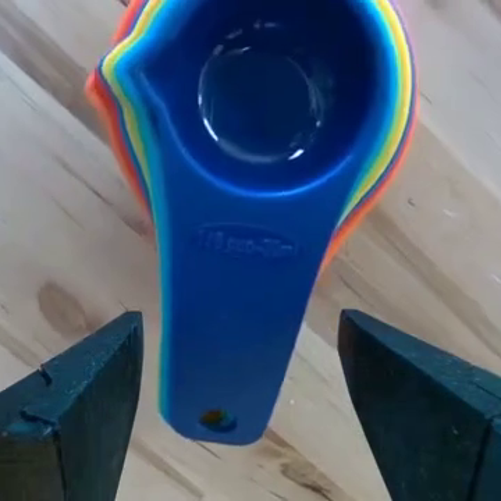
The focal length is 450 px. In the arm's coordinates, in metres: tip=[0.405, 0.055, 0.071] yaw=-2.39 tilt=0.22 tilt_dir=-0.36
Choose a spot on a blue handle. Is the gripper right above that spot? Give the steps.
Blue handle: pixel (228, 306)
Where the gripper would land: (247, 317)
Offset right in the picture ≈ -0.005 m
Offset up in the picture ≈ 0.003 m
Picture right, in the arm's axes = (cos(yaw), sin(yaw)) = (cos(-2.39), sin(-2.39)) = (-0.731, -0.683)
Picture up, in the arm's axes = (-sin(yaw), cos(yaw)) = (0.683, -0.731)
Move = offset right × picture right + offset up × picture up = -0.005 × (-0.731, -0.683) + 0.003 × (0.683, -0.731) = (0.006, 0.001) m
Target = tip + move = (0.405, 0.055) + (0.006, 0.001) = (0.411, 0.056) m
Length of the move = √(0.006² + 0.001²) = 0.006 m
Lined up (within 0.02 m)? 0.006 < 0.02, so yes
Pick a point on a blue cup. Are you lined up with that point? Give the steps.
Blue cup: pixel (265, 91)
Where the gripper would land: (247, 317)
Offset right in the picture ≈ 0.004 m
Offset up in the picture ≈ 0.059 m
Picture right, in the arm's axes = (cos(yaw), sin(yaw)) = (cos(-2.39), sin(-2.39)) = (-0.731, -0.683)
Picture up, in the arm's axes = (-sin(yaw), cos(yaw)) = (0.683, -0.731)
Move = offset right × picture right + offset up × picture up = 0.004 × (-0.731, -0.683) + 0.059 × (0.683, -0.731) = (0.037, -0.046) m
Target = tip + move = (0.405, 0.055) + (0.037, -0.046) = (0.442, 0.009) m
Length of the move = √(0.037² + (-0.046)²) = 0.059 m
Lined up (within 0.02 m)? 0.059 ≥ 0.02, so no
